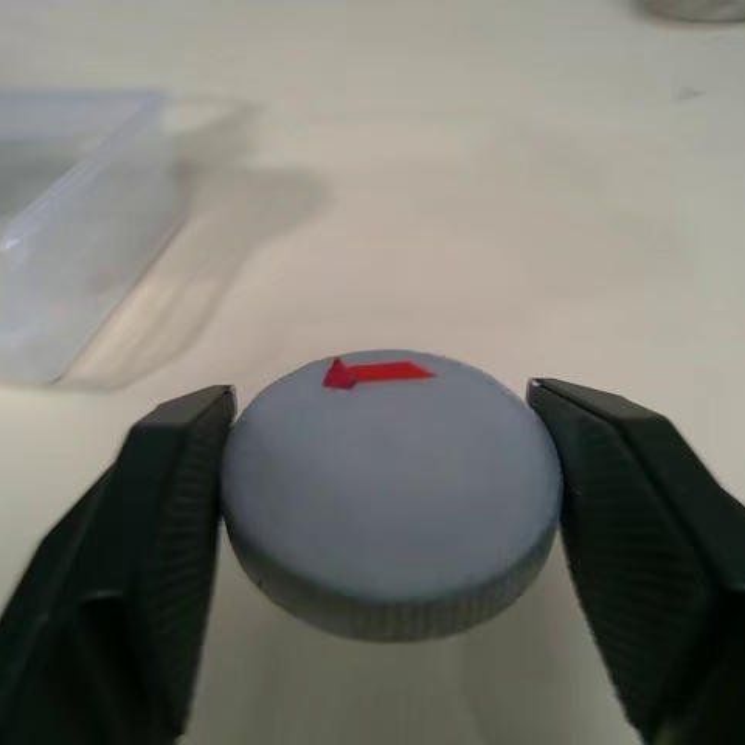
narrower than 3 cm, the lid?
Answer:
Nope.
